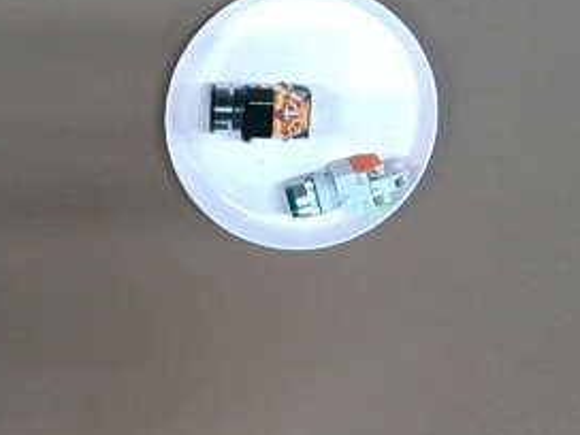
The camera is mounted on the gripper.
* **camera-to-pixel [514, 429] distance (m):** 0.677
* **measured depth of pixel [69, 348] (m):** 0.622
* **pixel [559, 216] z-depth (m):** 0.620
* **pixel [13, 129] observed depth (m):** 0.563
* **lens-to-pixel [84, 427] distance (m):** 0.645
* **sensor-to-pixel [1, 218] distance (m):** 0.583
